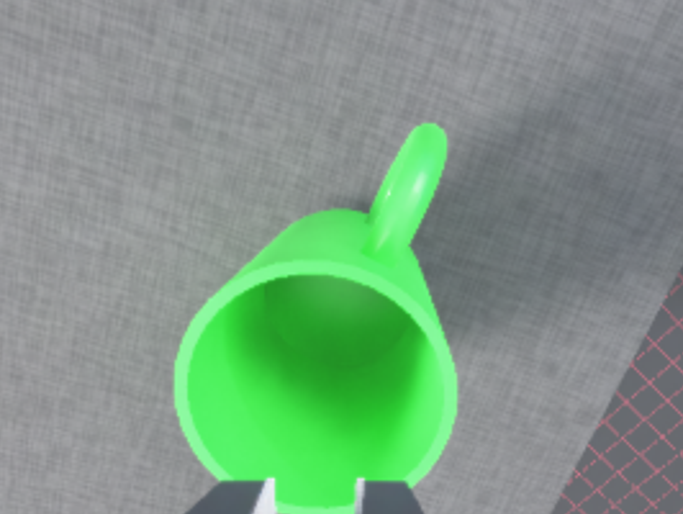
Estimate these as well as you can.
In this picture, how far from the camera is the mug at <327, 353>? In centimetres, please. 23.4 centimetres
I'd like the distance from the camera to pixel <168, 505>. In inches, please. 10.1 inches
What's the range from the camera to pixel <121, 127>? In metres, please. 0.227 metres
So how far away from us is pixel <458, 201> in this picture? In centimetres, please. 22.3 centimetres
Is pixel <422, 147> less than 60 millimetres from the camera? no
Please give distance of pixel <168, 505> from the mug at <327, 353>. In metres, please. 0.112 metres
